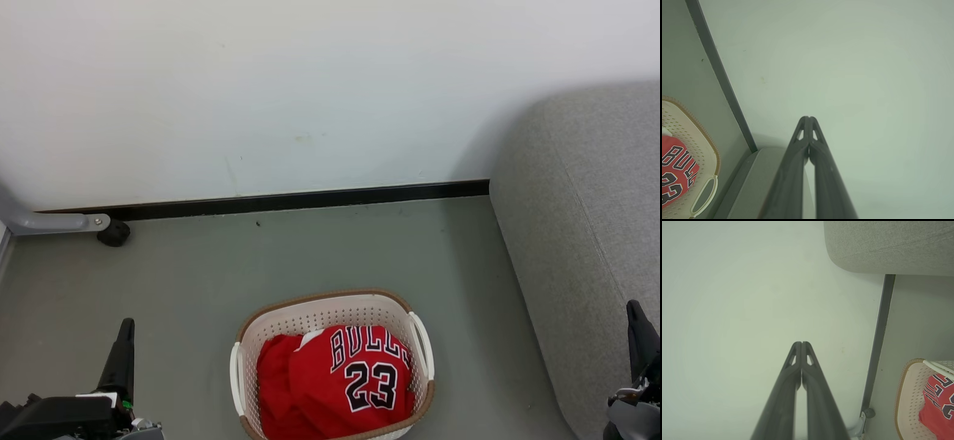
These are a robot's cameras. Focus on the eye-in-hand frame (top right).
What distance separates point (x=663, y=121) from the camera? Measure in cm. 34 cm
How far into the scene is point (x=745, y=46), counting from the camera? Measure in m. 0.57 m
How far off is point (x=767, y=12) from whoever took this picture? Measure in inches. 20 in
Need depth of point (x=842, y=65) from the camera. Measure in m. 0.51 m
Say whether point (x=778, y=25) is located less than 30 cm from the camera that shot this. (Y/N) N
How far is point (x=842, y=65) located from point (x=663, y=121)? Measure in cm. 53 cm
